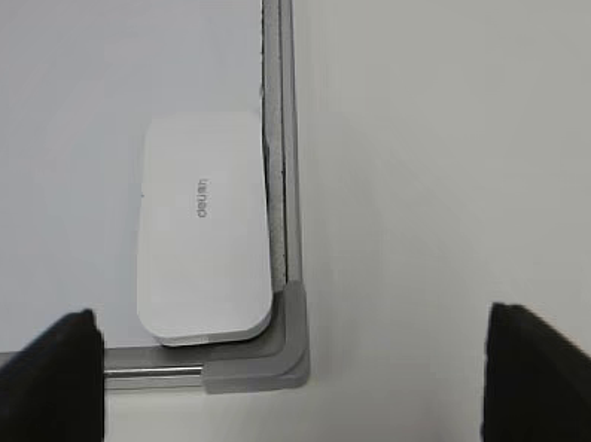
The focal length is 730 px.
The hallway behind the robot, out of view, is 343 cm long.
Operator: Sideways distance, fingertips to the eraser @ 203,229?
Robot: 1.3 inches to the left.
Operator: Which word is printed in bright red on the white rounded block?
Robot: The lettering is grey, not red.
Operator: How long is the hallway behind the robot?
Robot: The hallway behind the robot is 343 cm long.
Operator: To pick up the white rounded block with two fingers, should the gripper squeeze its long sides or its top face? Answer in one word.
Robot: Sides
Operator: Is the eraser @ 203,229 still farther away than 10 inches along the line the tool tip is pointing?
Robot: No.
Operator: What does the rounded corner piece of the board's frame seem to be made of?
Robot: It seems to be made of plastic.
